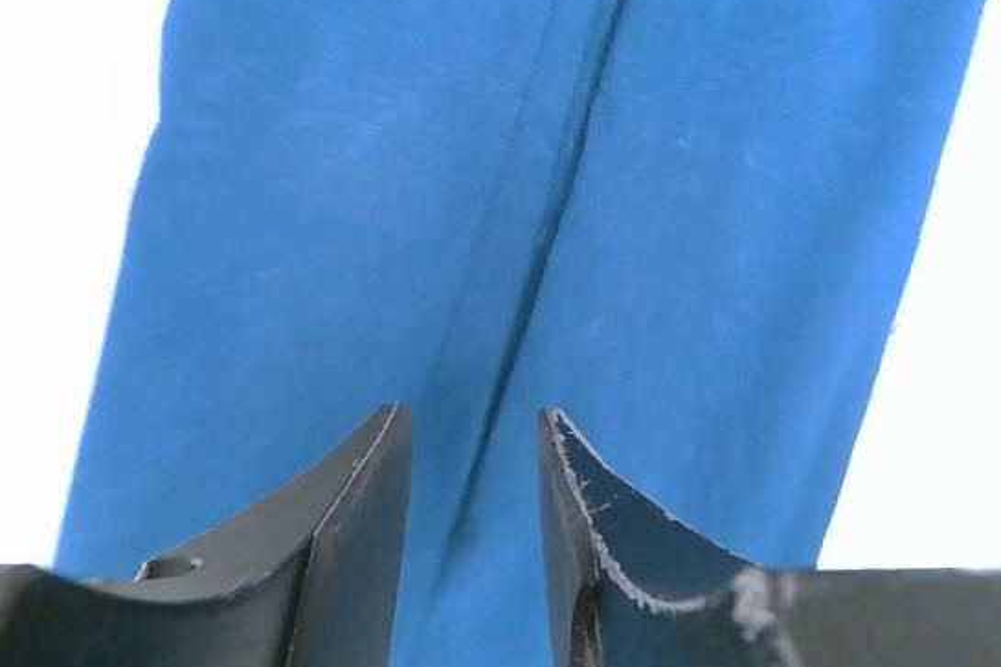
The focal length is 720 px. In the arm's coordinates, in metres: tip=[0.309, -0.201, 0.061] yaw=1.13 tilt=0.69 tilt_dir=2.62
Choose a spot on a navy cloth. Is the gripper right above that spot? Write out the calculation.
Navy cloth: at (526, 133)
Where the gripper would land: (471, 416)
Offset right in the picture ~ 0.013 m
Offset up in the picture ~ 0.059 m
Picture right, in the arm's axes = (cos(yaw), sin(yaw)) = (cos(1.13), sin(1.13)) = (0.427, 0.904)
Picture up, in the arm's axes = (-sin(yaw), cos(yaw)) = (-0.904, 0.427)
Move = offset right * picture right + offset up * picture up = 0.013 * (0.427, 0.904) + 0.059 * (-0.904, 0.427) = (-0.048, 0.037) m
Target = tip + move = (0.309, -0.201) + (-0.048, 0.037) = (0.261, -0.164) m
Distance to move = sqrt((-0.048)**2 + 0.037**2) = 0.061 m
Lined up (within 0.02 m)? 0.061 >= 0.02, so no
